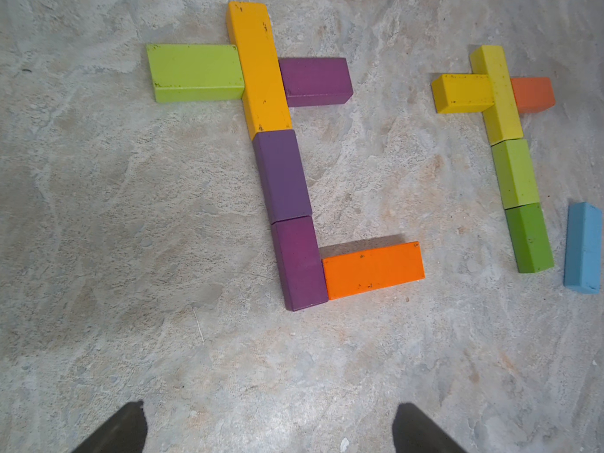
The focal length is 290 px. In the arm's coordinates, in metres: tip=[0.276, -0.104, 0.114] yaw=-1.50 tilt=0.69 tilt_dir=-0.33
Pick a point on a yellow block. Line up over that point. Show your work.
Yellow block: at (247, 18)
Spot straight below the gripper: (224, 354)
Offset right in the image ≈ 0.007 m
Offset up in the image ≈ 0.216 m
Image right, in the arm's axes = (cos(yaw), sin(yaw)) = (cos(-1.50), sin(-1.50)) = (0.071, -0.997)
Image up, in the arm's axes = (-sin(yaw), cos(yaw)) = (0.997, 0.071)
Move = offset right × image right + offset up × image up = 0.007 × (0.071, -0.997) + 0.216 × (0.997, 0.071) = (0.216, 0.008) m
New position = tip + move = (0.276, -0.104) + (0.216, 0.008) = (0.492, -0.096) m
Length of the move = √(0.216² + 0.008²) = 0.216 m
Lined up before moving (within 0.02 m)? 0.216 ≥ 0.02, so no
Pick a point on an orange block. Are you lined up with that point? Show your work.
Orange block: at (380, 268)
Spot straight below the gripper: (224, 354)
Offset right in the image ≈ 0.112 m
Offset up in the image ≈ 0.054 m
Image right, in the arm's axes = (cos(yaw), sin(yaw)) = (cos(-1.50), sin(-1.50)) = (0.071, -0.997)
Image up, in the arm's axes = (-sin(yaw), cos(yaw)) = (0.997, 0.071)
Move = offset right × image right + offset up × image up = 0.112 × (0.071, -0.997) + 0.054 × (0.997, 0.071) = (0.062, -0.108) m
New position = tip + move = (0.276, -0.104) + (0.062, -0.108) = (0.338, -0.212) m
Length of the move = √(0.062² + (-0.108)²) = 0.125 m
Lined up (within 0.02 m)? 0.125 ≥ 0.02, so no
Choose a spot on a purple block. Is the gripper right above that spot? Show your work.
Purple block: at (317, 77)
Spot straight below the gripper: (224, 354)
Offset right in the image ≈ 0.060 m
Offset up in the image ≈ 0.186 m
Image right, in the arm's axes = (cos(yaw), sin(yaw)) = (cos(-1.50), sin(-1.50)) = (0.071, -0.997)
Image up, in the arm's axes = (-sin(yaw), cos(yaw)) = (0.997, 0.071)
Move = offset right × image right + offset up × image up = 0.060 × (0.071, -0.997) + 0.186 × (0.997, 0.071) = (0.190, -0.047) m
New position = tip + move = (0.276, -0.104) + (0.190, -0.047) = (0.466, -0.151) m
Length of the move = √(0.190² + (-0.047)²) = 0.196 m
Lined up (within 0.02 m)? 0.196 ≥ 0.02, so no
